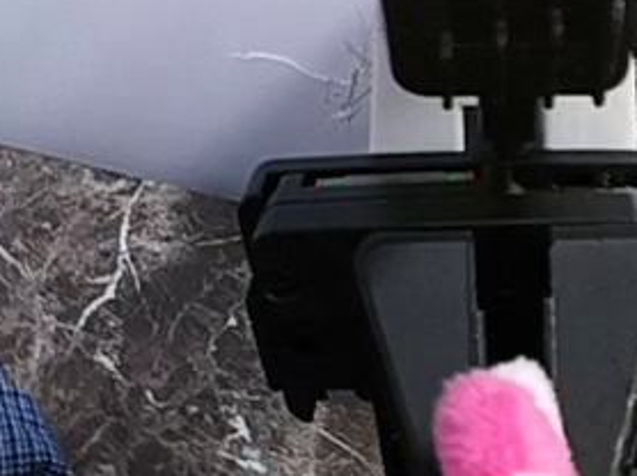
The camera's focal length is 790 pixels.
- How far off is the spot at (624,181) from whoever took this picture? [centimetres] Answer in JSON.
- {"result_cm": 14.2}
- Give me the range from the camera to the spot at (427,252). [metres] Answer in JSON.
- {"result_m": 0.127}
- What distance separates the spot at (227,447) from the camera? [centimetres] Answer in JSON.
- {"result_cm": 42.0}
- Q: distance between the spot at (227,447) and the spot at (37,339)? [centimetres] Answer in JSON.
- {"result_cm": 13.7}
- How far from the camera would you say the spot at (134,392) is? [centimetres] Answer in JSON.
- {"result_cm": 43.9}
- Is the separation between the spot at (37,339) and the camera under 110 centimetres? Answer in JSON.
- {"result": true}
